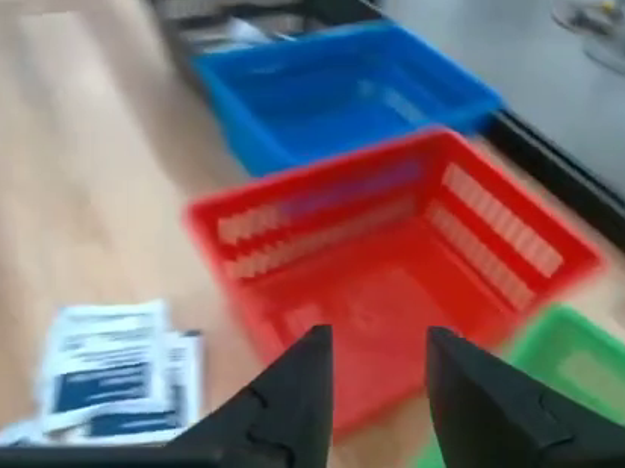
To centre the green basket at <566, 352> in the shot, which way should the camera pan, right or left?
right
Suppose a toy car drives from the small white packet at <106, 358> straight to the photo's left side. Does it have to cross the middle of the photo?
no
